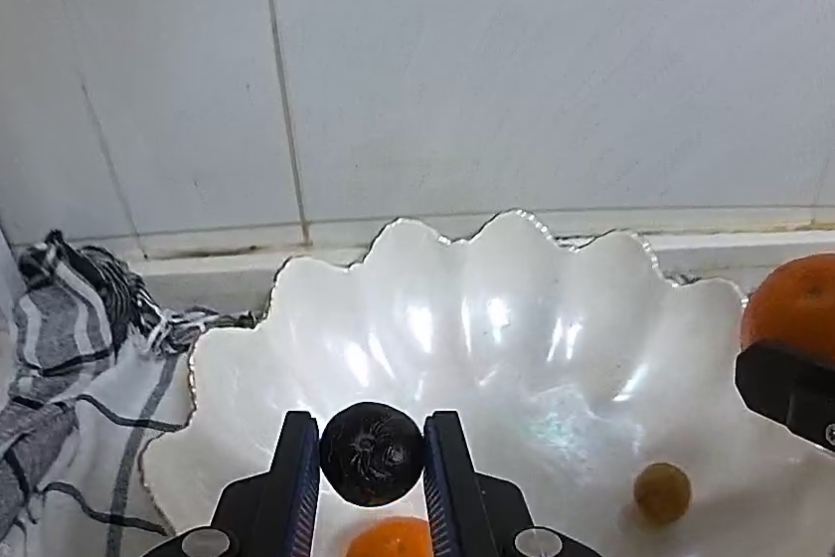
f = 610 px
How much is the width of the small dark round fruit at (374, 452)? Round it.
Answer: 2 cm
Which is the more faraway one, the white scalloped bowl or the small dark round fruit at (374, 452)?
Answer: The white scalloped bowl is further away.
